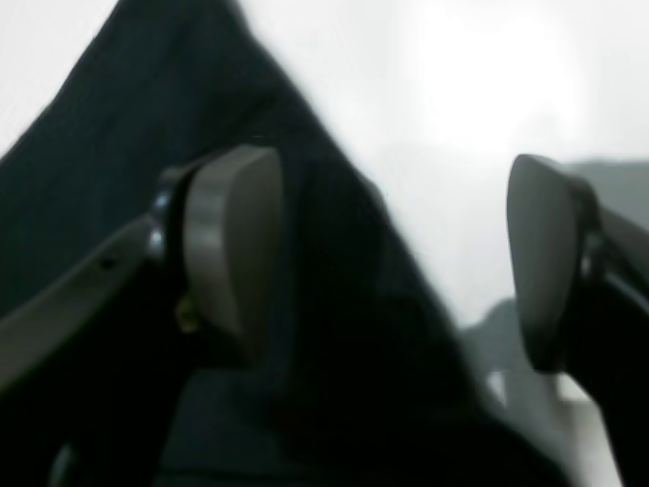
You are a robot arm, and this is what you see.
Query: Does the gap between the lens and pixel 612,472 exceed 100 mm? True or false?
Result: true
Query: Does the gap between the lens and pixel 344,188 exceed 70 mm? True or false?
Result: true
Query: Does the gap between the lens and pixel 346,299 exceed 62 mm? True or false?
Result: true
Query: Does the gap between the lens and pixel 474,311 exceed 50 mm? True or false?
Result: true
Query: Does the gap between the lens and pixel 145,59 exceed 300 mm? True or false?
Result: false
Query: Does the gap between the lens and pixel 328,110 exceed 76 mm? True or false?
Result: true
